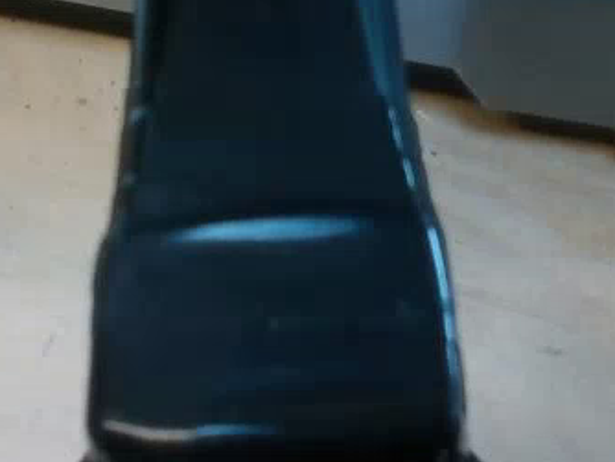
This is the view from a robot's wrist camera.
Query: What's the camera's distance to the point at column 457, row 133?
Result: ~27.4 centimetres
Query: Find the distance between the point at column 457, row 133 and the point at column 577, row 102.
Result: ~3.4 centimetres
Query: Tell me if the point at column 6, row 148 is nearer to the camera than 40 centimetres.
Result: Yes
